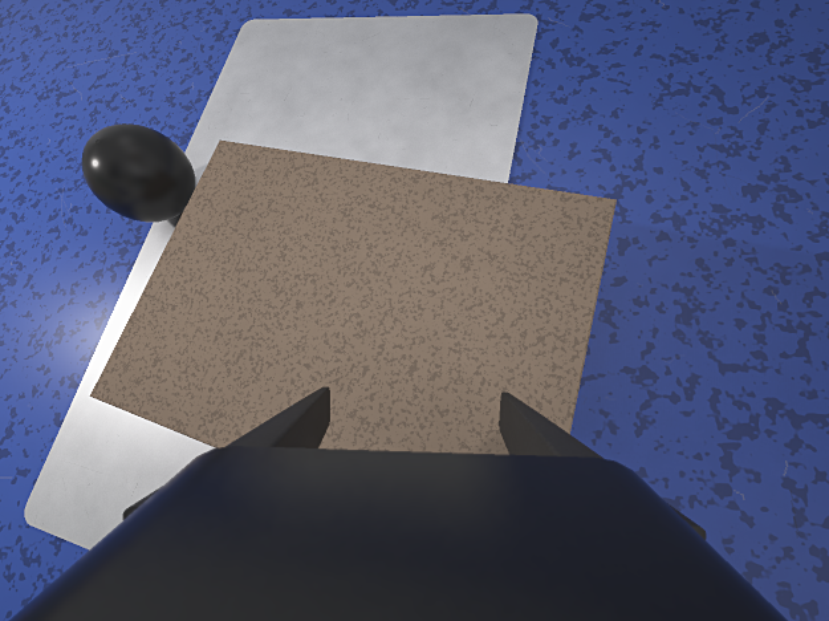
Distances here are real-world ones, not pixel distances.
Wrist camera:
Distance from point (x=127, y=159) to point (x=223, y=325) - 14.8 cm
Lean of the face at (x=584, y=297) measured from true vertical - 90 deg
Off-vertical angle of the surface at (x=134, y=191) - 25 deg
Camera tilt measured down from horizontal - 70 deg
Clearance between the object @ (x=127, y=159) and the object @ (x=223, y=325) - 5.1 cm
